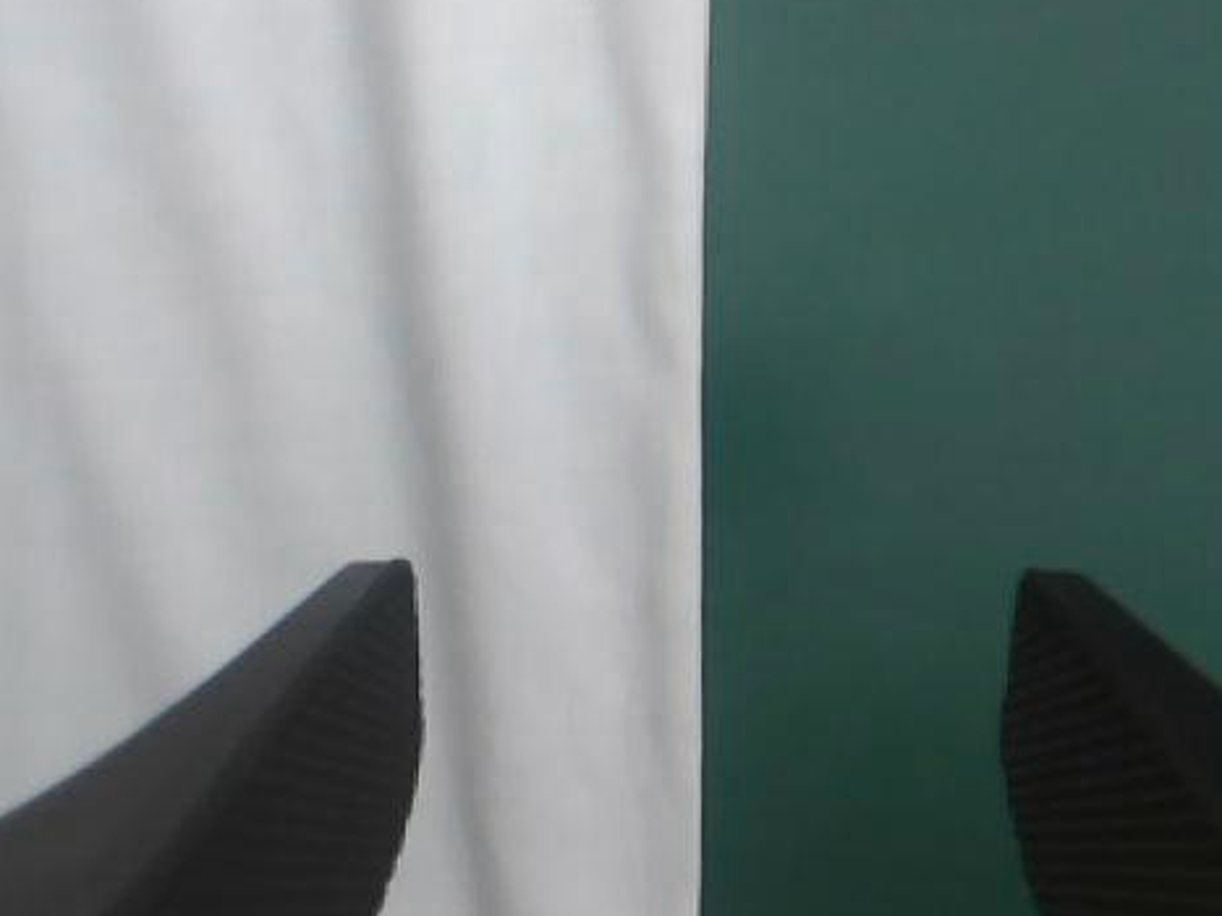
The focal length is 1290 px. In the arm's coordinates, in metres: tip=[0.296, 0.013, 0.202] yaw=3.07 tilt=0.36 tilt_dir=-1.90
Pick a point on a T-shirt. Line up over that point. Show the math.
T-shirt: at (260, 197)
Spot straight below the gripper: (642, 476)
Gap right in the picture ≈ -0.071 m
Gap up in the picture ≈ 0.050 m
Picture right, in the arm's axes = (cos(yaw), sin(yaw)) = (cos(3.07), sin(3.07)) = (-0.997, 0.072)
Picture up, in the arm's axes = (-sin(yaw), cos(yaw)) = (-0.072, -0.997)
Move = gap right × picture right + gap up × picture up = -0.071 × (-0.997, 0.072) + 0.050 × (-0.072, -0.997) = (0.067, -0.055) m
New position = tip + move = (0.296, 0.013) + (0.067, -0.055) = (0.363, -0.042) m
Length of the move = √(0.067² + (-0.055)²) = 0.087 m
Lined up before the move (within 0.02 m)? 0.087 ≥ 0.02, so no
